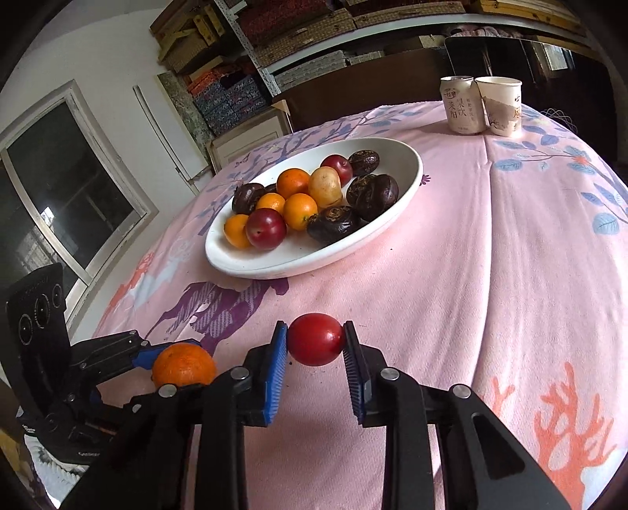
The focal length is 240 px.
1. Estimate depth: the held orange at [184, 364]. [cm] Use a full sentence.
The camera sees the held orange at [184, 364] at a depth of 12.6 cm.
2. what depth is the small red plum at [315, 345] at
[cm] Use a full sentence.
The small red plum at [315, 345] sits 11.0 cm from the camera.
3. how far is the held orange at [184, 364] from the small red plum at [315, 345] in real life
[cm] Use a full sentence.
The actual distance between the small red plum at [315, 345] and the held orange at [184, 364] is close to 8.7 cm.
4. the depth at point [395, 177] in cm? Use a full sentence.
By my estimate, point [395, 177] is 23.8 cm from the camera.
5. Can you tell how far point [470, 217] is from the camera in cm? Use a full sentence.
The image puts point [470, 217] at a depth of 17.0 cm.
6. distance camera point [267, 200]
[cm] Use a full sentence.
From the viewpoint of this photo, point [267, 200] is 25.2 cm away.
